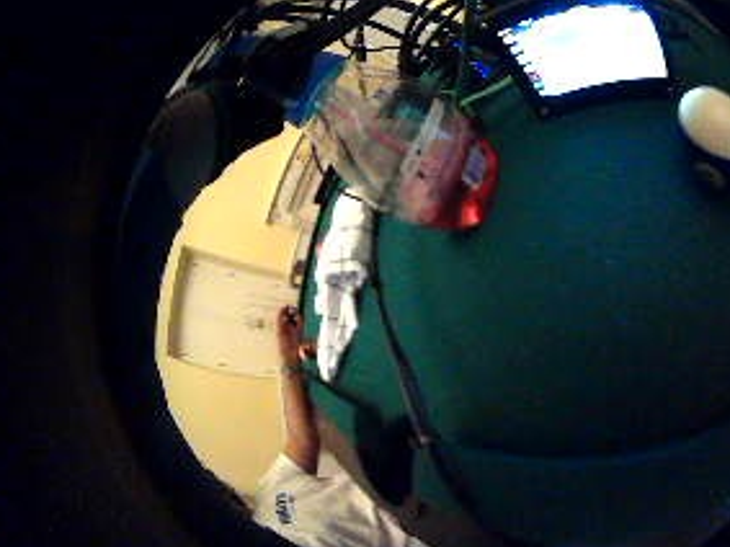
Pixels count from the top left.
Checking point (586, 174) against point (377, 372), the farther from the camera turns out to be point (377, 372).
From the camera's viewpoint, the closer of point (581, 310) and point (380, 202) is point (581, 310).
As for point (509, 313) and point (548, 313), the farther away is point (509, 313).
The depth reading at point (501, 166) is 14.1cm.
